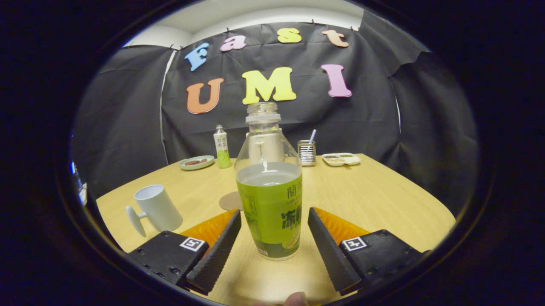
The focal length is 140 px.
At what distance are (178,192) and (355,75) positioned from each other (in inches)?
43.99

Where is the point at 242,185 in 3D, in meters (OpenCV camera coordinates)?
(-0.028, 0.029, 0.112)

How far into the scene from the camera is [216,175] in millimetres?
500

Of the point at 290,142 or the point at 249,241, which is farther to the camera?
the point at 290,142

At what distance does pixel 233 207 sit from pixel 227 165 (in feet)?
1.13

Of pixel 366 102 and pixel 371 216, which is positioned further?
pixel 366 102

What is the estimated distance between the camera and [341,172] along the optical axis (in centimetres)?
43.1

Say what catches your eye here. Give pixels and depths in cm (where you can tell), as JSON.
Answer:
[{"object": "wooden table", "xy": [374, 195], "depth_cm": 25.4}, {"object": "plate", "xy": [196, 162]}, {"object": "white divided tray", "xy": [341, 159], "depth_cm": 50.3}, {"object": "small green-labelled bottle", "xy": [221, 148], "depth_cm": 57.7}, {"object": "round brown coaster", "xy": [231, 200], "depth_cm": 31.0}, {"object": "metal holder", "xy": [306, 152], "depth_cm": 54.7}]

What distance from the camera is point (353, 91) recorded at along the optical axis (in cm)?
64.1

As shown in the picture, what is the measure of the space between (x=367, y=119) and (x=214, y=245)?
892 mm

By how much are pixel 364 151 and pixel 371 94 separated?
0.42 meters

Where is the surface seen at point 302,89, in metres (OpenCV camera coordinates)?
(0.157, -0.452, 0.709)

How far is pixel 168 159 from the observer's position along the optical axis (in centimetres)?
92.2

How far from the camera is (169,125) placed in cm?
85.1

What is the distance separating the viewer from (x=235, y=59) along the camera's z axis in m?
0.71

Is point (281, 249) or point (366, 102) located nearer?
point (281, 249)

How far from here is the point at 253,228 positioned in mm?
123

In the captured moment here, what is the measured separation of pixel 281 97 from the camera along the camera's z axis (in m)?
0.74
